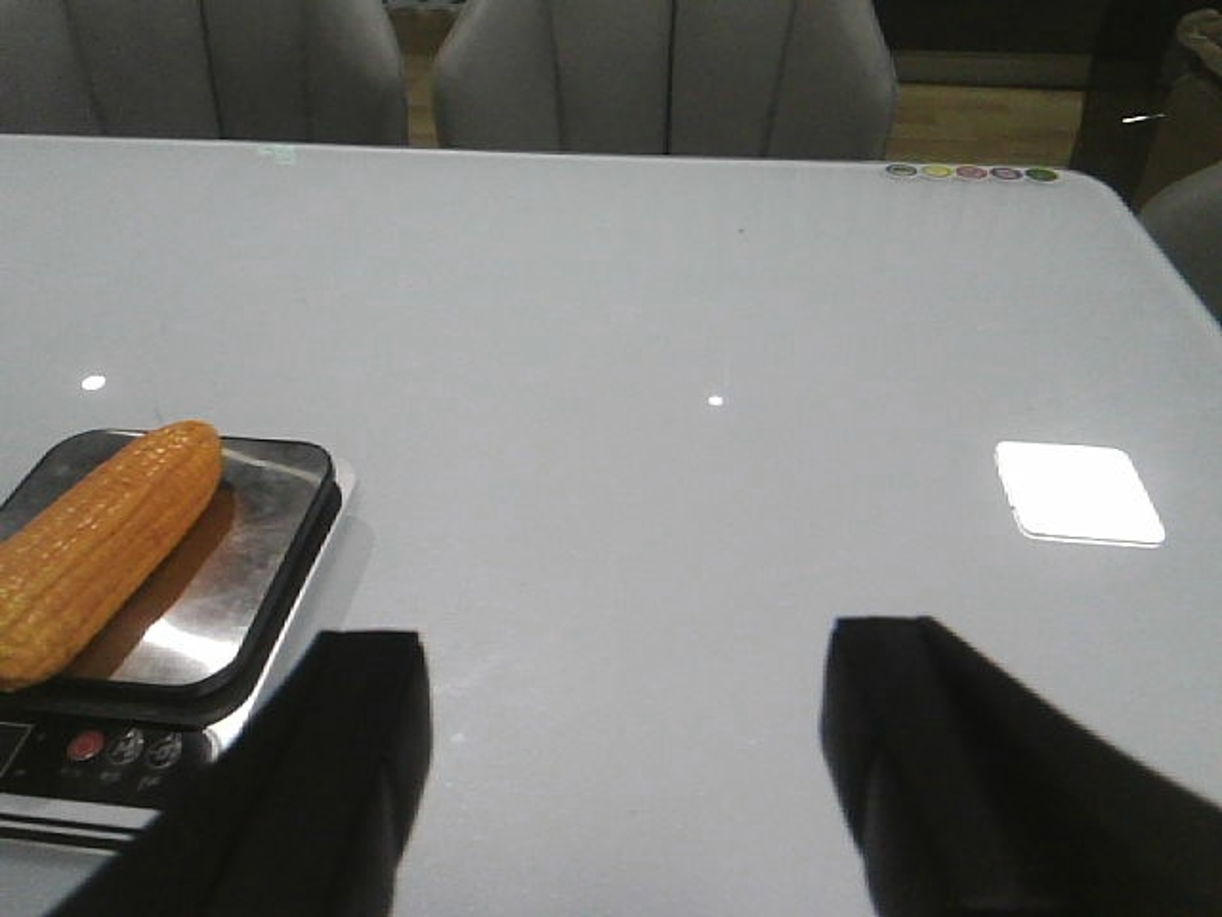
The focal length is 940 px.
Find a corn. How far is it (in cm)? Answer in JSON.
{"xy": [86, 553], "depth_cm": 34.6}
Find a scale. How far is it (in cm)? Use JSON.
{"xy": [104, 740], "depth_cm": 34.0}
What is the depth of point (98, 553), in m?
0.35
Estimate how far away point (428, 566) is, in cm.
43.7
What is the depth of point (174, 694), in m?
0.34
